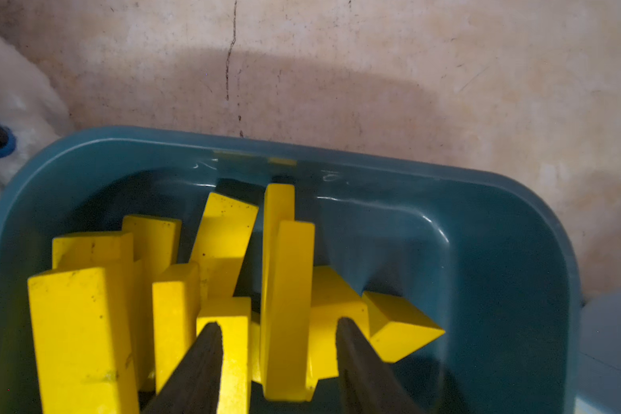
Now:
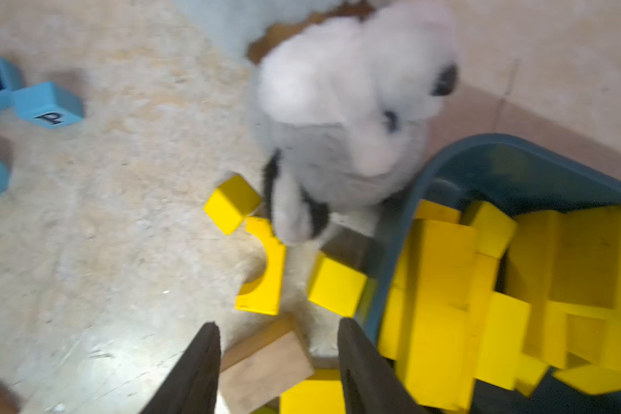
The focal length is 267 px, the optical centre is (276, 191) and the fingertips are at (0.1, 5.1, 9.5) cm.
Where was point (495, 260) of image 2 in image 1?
[183, 281]
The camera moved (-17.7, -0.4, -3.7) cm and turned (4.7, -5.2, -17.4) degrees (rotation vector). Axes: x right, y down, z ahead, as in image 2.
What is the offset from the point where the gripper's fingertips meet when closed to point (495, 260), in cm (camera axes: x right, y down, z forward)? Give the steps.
Same point in image 1: (183, 281)
Lens distortion: small
With the camera's turn undone = (183, 281) rotated by (-4.7, 5.2, 17.4) degrees = (181, 274)
Disparity in x = 181 - 495 = -314 px
Pixels from centre = 181 - 276 = -95 px
Depth = (focal length * move right - pixels from centre * move ahead) / disparity = (267 * (-17.7) - (-95) * (-3.7)) / (-314) = (-4725.9 - 351.5) / (-314) = -5077.4 / (-314) = 16.2 cm
Right of the camera: about 13.3 cm
Down from the camera: about 3.9 cm
Offset = (right, down, depth) - fingertips = (13.3, 3.9, 16.2) - (0.1, 5.1, 9.5) = (13.2, -1.2, 6.7) cm
Between the fingers? no
